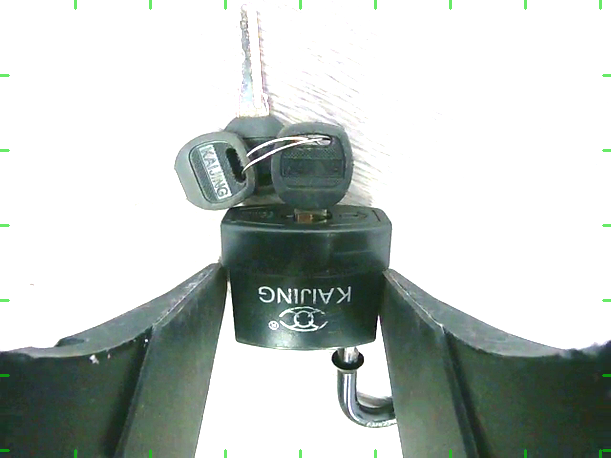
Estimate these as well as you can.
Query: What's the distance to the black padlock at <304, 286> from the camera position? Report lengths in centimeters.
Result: It's roughly 12.3 centimetres from the lens.
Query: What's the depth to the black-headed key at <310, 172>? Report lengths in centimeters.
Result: Somewhere near 11.9 centimetres.
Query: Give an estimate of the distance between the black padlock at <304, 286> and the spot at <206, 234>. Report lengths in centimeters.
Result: Approximately 4.8 centimetres.
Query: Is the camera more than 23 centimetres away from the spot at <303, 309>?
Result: no
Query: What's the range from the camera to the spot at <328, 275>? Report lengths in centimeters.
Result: Estimated at 12.2 centimetres.
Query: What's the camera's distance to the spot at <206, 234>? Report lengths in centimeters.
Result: About 14.7 centimetres.
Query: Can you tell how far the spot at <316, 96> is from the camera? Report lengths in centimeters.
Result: The depth is 13.2 centimetres.
